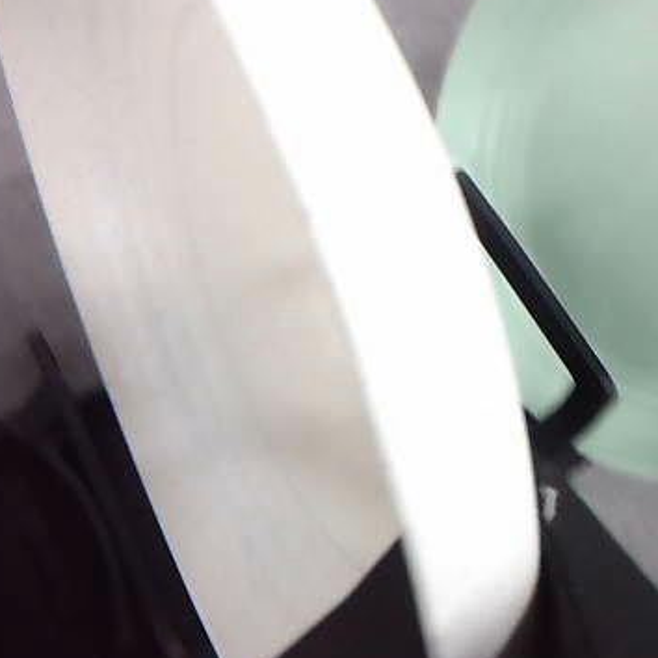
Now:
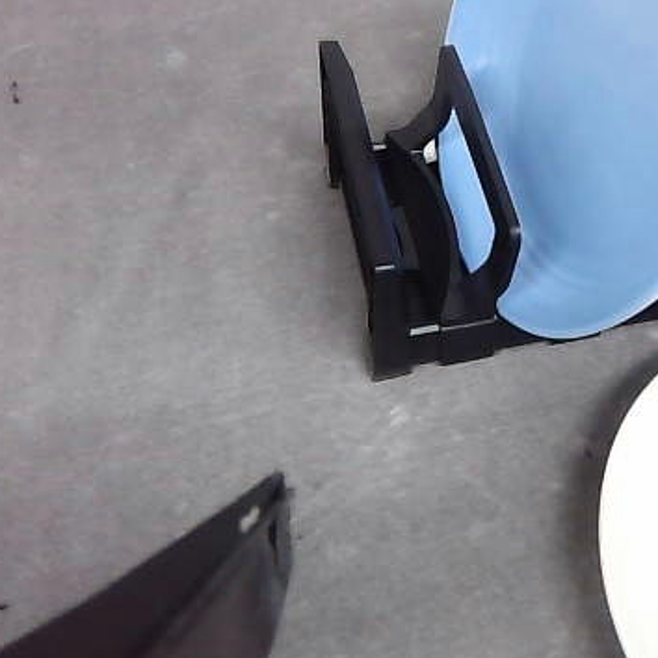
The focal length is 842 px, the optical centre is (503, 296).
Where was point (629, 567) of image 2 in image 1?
out of view
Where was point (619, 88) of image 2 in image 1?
out of view
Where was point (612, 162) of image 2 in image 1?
out of view
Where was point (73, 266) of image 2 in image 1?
out of view
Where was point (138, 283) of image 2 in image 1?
out of view
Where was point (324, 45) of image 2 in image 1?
out of view
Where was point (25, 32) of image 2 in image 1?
out of view
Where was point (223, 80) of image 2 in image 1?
out of view
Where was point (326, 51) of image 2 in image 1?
out of view
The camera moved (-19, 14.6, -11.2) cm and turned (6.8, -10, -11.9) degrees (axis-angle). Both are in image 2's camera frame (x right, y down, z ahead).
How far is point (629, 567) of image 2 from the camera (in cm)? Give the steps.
Same point in image 1: out of view, so can't triangulate
Estimated depth: about 31.3 cm
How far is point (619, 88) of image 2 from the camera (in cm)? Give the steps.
Same point in image 1: out of view, so can't triangulate
Estimated depth: about 33.3 cm
